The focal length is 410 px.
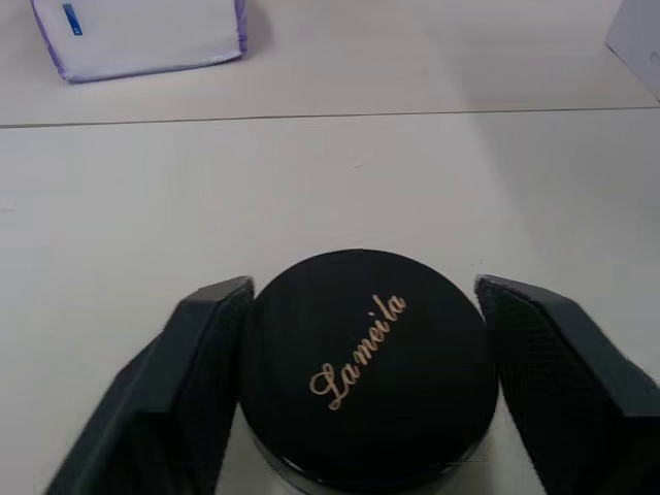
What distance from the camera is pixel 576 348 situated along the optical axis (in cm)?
6.2

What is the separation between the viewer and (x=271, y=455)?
0.067 metres

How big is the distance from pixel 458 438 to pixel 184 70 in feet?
0.727

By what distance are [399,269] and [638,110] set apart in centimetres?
19.9

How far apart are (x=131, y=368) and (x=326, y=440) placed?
3.3cm

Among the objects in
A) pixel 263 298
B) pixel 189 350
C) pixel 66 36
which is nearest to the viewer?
pixel 189 350

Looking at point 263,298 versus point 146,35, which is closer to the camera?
point 263,298

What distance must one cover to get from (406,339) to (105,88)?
20.9 centimetres

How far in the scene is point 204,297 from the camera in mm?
77

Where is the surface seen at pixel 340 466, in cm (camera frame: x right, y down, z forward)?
(0.2, 3.5, 6.4)

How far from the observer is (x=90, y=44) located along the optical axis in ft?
0.650

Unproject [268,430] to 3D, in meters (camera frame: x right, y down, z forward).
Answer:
(-0.010, 0.031, 0.068)

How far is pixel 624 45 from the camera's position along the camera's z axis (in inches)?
8.74

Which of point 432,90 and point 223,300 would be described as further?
point 432,90

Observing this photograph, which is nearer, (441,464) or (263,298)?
(441,464)

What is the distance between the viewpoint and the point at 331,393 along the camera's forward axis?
0.070 m

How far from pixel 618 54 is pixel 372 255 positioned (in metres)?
0.238

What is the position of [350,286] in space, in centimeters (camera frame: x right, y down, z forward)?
(0.5, 0.8, 8.5)

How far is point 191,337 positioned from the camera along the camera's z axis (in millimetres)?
65

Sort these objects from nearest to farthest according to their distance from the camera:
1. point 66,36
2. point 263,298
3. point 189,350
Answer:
1. point 189,350
2. point 263,298
3. point 66,36

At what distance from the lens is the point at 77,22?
19.1cm

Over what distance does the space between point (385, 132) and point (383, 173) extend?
0.030m

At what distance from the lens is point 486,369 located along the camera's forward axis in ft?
0.244
